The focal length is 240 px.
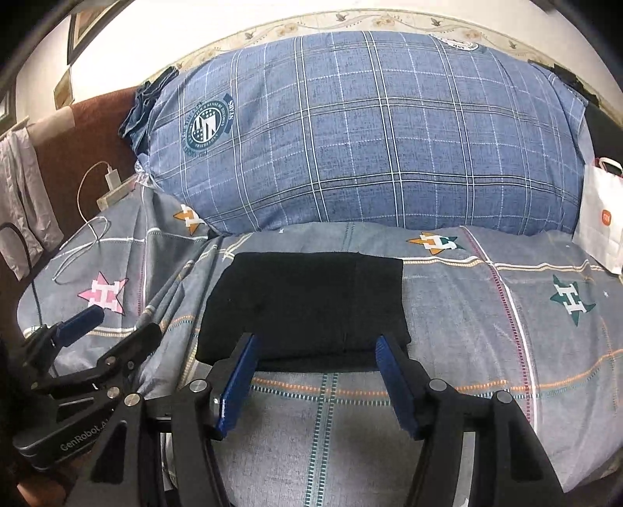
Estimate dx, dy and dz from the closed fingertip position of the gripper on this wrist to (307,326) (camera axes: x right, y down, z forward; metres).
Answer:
(-0.006, 0.012, 0.095)

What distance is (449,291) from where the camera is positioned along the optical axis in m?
0.280

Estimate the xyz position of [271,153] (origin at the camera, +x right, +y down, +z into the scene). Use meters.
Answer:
(-0.084, -0.246, 0.441)

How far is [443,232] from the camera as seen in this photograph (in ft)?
1.353

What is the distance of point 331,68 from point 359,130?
0.155 m

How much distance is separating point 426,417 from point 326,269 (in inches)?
8.18

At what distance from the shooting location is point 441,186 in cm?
40.4

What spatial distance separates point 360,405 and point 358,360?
0.043 metres

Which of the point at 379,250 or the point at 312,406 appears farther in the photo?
the point at 379,250

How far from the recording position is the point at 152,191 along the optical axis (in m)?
0.464

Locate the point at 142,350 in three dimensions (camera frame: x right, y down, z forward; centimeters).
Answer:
(-10.3, 4.6, 11.4)

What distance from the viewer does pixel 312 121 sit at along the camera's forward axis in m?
0.405

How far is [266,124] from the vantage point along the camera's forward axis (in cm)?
42.0

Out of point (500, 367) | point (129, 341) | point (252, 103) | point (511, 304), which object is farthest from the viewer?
point (252, 103)

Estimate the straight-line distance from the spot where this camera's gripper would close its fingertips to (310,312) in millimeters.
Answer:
105

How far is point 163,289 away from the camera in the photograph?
36.8cm

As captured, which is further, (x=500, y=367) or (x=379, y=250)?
(x=379, y=250)

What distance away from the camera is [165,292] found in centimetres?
36.7

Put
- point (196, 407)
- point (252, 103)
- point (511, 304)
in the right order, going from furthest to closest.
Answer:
point (252, 103) → point (511, 304) → point (196, 407)

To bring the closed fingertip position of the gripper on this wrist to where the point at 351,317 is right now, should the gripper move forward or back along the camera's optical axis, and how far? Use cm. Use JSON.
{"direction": "forward", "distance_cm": 9.3}

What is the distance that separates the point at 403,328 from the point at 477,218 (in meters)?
0.384

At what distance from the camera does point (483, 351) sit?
20.7 centimetres

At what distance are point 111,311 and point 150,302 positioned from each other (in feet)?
0.252

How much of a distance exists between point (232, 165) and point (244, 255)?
27.6 cm

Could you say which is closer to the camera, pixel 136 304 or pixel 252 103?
pixel 136 304

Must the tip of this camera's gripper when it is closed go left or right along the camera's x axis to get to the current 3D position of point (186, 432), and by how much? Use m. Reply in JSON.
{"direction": "left", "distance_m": 0.039}

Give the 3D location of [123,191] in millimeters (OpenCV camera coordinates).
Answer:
(-534, -233, 491)
